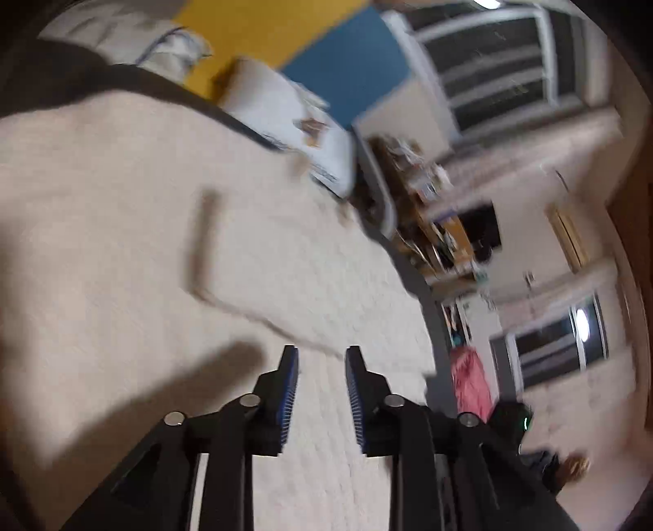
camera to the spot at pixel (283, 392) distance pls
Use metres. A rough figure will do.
Looks like 0.08 meters.

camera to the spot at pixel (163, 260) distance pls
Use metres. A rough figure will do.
It's roughly 0.10 meters from the lens.

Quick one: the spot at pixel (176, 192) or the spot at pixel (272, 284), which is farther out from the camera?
That's the spot at pixel (272, 284).

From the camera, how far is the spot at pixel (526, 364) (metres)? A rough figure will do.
I'd estimate 2.17 meters.

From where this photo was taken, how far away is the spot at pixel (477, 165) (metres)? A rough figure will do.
About 1.29 meters from the camera.

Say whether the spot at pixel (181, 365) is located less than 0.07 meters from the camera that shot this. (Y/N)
N

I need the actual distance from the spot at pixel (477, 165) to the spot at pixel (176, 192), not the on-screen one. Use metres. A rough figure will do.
Approximately 1.79 meters.

